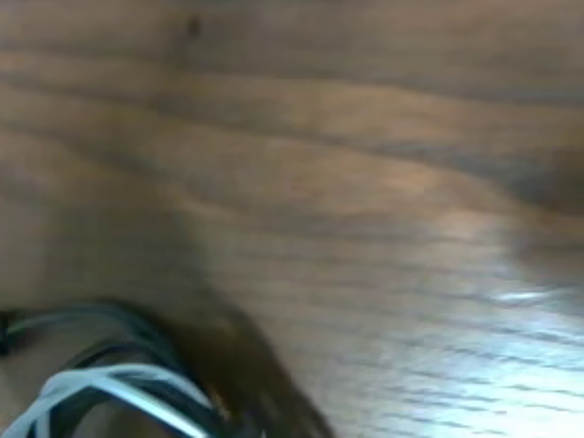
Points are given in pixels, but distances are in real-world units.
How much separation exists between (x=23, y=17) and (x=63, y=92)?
0.03m

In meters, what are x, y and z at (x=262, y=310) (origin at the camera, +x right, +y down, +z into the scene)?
(-0.006, 0.023, 0.173)

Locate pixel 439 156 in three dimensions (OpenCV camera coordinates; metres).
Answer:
(0.031, -0.013, 0.141)

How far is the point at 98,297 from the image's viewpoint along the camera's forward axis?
0.21 m

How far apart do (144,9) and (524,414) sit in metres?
0.14

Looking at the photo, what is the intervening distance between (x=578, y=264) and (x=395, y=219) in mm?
42

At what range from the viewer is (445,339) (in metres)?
0.14

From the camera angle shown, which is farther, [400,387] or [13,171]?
[13,171]

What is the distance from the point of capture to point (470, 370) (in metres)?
0.14

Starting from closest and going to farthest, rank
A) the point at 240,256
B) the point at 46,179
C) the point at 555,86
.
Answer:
the point at 555,86 → the point at 240,256 → the point at 46,179

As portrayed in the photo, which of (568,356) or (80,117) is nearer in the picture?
(568,356)

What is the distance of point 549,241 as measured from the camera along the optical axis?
0.415ft

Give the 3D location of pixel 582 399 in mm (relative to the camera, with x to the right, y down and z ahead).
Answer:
(57, 36, 124)

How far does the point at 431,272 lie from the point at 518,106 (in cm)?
4.0

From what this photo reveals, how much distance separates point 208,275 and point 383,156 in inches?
2.39

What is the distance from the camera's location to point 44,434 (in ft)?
0.65

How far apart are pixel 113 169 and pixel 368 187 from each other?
0.08 m

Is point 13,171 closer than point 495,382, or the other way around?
point 495,382

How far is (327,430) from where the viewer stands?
0.532ft

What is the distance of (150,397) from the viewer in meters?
0.18

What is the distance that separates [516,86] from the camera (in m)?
0.13

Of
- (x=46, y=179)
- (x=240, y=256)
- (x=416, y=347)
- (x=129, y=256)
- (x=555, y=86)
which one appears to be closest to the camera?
(x=555, y=86)

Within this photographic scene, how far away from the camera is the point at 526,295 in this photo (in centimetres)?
13.0
